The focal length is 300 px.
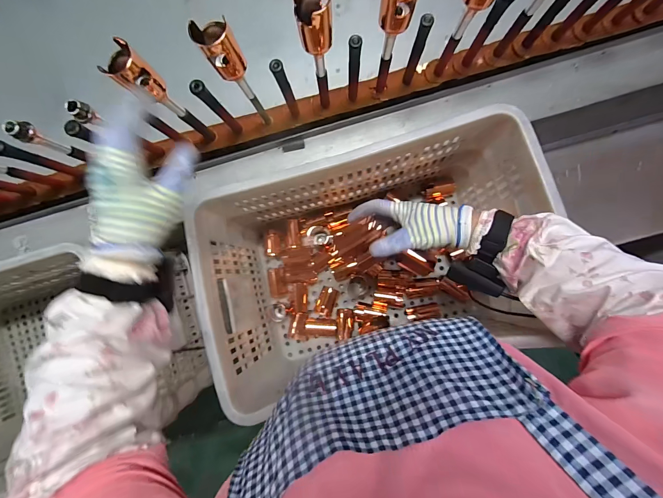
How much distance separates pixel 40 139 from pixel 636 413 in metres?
0.69

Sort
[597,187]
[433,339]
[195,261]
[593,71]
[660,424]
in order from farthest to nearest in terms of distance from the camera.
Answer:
[597,187] > [593,71] > [195,261] > [433,339] > [660,424]

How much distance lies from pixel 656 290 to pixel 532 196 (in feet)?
0.69

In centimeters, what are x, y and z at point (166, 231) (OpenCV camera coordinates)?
(-17.9, -1.9, 32.4)

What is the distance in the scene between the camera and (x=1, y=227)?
1.906ft

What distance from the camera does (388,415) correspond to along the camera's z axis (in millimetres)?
243

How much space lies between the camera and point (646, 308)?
0.26 m

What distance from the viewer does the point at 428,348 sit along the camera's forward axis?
0.916 feet

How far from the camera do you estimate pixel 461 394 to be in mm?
235

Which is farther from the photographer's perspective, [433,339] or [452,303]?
[452,303]

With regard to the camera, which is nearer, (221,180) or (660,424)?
(660,424)

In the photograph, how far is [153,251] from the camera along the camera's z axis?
31.9cm

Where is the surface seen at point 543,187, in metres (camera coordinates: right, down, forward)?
(0.295, -0.085, 0.415)

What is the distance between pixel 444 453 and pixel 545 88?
0.60 metres

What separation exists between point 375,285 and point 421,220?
29.3 cm

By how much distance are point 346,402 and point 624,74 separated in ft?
2.23

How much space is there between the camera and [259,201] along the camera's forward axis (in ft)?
1.68

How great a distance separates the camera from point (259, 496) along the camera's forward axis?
226 millimetres

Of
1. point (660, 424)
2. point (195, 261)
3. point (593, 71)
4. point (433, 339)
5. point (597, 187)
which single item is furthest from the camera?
point (597, 187)

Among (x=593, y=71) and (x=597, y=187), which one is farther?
(x=597, y=187)

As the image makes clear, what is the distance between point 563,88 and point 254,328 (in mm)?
703

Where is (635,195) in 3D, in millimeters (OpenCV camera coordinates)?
(690, -120, 676)

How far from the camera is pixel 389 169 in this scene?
520 mm
